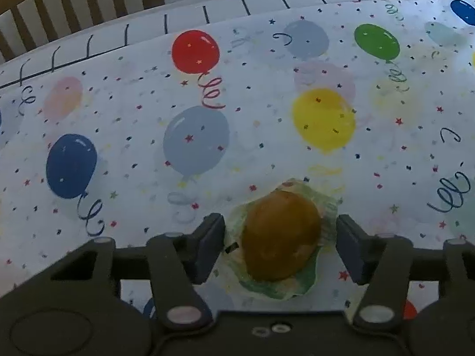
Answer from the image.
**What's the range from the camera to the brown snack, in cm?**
The distance from the camera to the brown snack comes out to 14.5 centimeters.

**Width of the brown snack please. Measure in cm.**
The real width of the brown snack is roughly 3.5 centimeters.

